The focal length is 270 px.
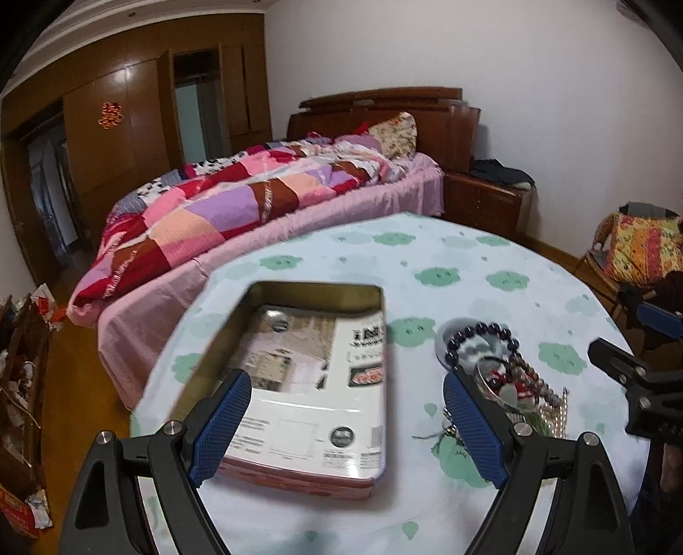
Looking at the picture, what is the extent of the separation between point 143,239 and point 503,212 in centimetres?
171.2

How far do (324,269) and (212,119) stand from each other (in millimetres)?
3580

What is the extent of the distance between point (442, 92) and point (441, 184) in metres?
0.701

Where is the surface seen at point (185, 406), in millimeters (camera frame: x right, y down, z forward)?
(-117, 93, 160)

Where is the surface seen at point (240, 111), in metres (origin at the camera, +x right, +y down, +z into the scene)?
(-1.228, -2.060, 2.700)

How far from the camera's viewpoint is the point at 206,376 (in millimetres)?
196

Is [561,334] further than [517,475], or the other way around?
[561,334]

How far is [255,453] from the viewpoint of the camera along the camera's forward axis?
16.1 cm

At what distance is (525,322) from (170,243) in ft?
2.936

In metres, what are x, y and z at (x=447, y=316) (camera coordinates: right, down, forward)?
(0.120, 0.043, 0.289)

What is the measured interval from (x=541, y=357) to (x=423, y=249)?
0.801ft

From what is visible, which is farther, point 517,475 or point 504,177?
point 504,177

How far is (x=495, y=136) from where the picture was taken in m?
1.430

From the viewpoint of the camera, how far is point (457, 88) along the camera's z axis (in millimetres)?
1366

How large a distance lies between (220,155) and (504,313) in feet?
11.683

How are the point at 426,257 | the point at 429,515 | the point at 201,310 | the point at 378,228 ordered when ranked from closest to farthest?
the point at 429,515, the point at 201,310, the point at 426,257, the point at 378,228

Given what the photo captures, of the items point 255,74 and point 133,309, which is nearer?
point 133,309

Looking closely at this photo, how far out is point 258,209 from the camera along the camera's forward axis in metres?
0.917

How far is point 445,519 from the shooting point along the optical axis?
0.371 ft

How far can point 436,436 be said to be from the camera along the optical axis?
0.567 ft

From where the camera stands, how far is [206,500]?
12.4 centimetres

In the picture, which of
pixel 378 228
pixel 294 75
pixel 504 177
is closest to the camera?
pixel 378 228

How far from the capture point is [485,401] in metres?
0.077
